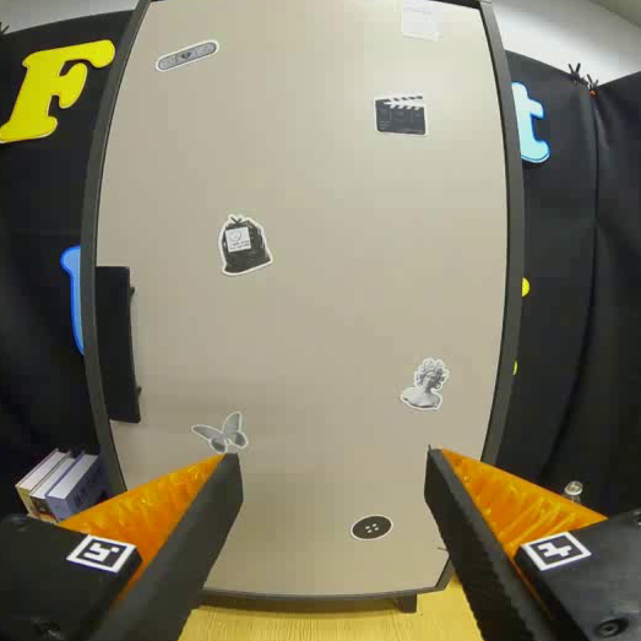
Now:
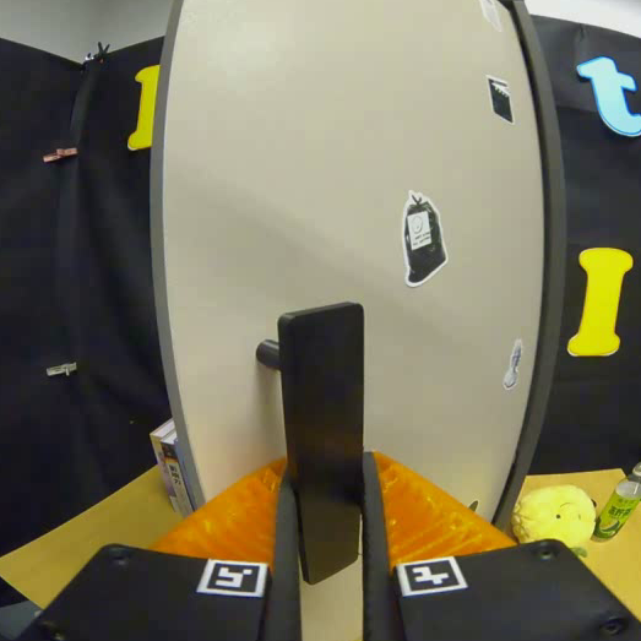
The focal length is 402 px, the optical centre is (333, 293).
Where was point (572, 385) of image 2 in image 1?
hidden
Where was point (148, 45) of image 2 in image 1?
[47, 29]
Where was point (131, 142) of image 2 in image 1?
[1, 134]
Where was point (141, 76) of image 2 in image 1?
[29, 61]
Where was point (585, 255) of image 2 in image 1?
hidden
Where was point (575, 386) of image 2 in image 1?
hidden
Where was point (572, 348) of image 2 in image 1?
hidden
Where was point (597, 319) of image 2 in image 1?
hidden
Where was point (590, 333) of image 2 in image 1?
hidden
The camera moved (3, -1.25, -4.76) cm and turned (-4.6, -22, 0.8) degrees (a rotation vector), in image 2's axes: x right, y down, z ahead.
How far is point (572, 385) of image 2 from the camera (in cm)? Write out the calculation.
In image 1: hidden, so can't triangulate
Depth by eye ≈ 88.6 cm
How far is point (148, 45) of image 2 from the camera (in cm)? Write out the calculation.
In image 1: (47, 29)
Lens distortion: too large to triangulate
Depth by eye ≈ 89.7 cm
